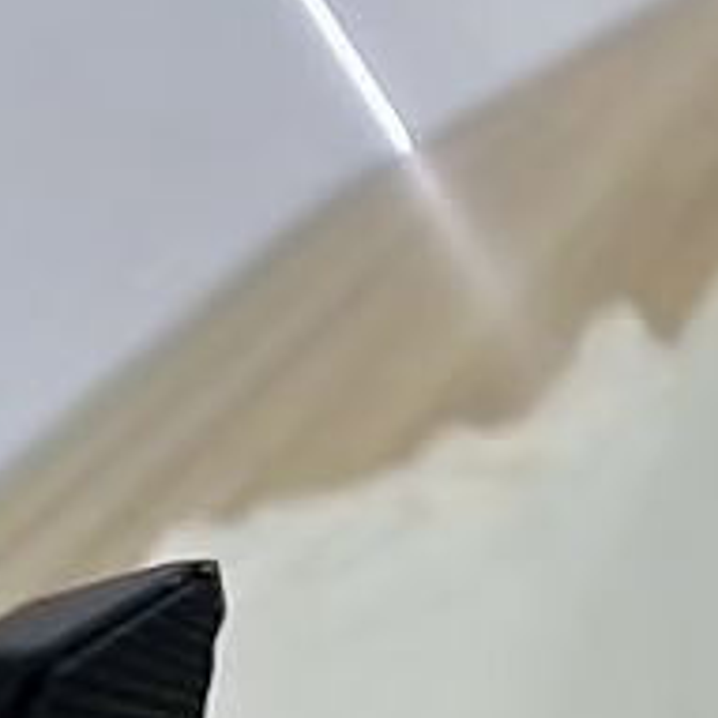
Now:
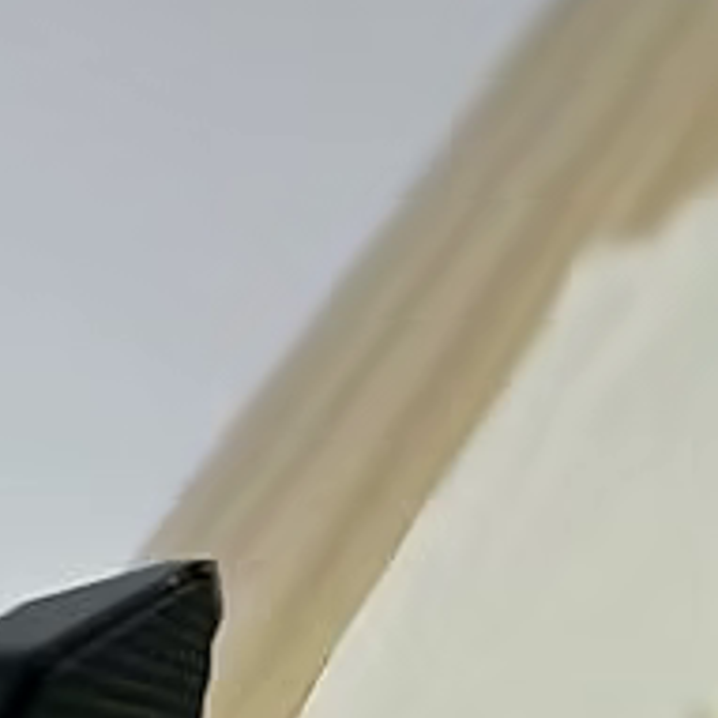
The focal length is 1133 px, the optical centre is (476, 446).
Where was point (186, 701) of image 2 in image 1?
on the gripper
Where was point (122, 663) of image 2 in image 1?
on the gripper
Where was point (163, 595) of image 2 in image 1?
on the gripper
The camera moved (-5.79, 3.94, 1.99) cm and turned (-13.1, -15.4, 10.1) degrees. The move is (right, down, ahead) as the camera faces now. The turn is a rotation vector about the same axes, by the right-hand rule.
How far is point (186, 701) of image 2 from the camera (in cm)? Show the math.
Same point in image 1: it moves with the camera, so can't triangulate
Depth by eye ≈ 9.5 cm
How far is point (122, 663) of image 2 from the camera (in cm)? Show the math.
Same point in image 1: it moves with the camera, so can't triangulate
Depth by eye ≈ 8.0 cm
